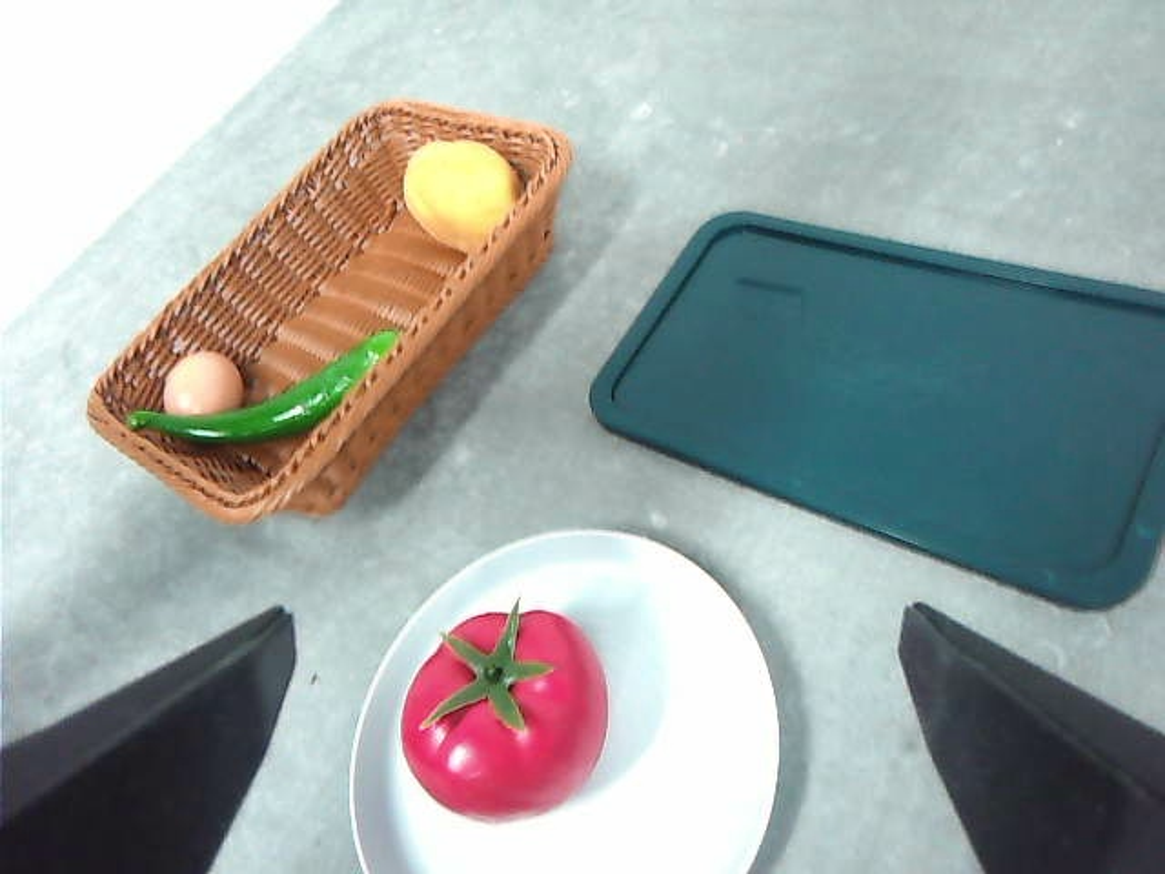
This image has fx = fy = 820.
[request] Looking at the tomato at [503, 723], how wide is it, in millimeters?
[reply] 79mm
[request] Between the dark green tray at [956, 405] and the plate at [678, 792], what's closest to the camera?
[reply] the plate
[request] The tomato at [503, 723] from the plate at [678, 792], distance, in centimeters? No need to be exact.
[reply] 8cm
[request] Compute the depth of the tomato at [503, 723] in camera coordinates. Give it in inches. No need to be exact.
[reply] 12in
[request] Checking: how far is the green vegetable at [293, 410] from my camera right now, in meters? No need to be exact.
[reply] 0.47m
